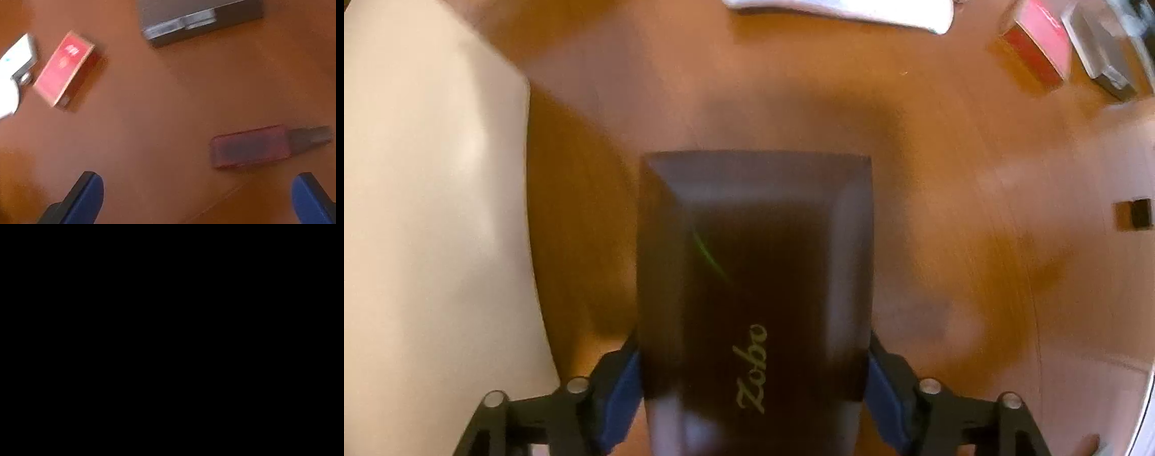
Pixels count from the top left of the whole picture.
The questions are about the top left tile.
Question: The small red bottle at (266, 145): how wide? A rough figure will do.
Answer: Somewhere near 3cm.

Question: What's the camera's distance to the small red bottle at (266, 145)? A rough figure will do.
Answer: That's 24cm.

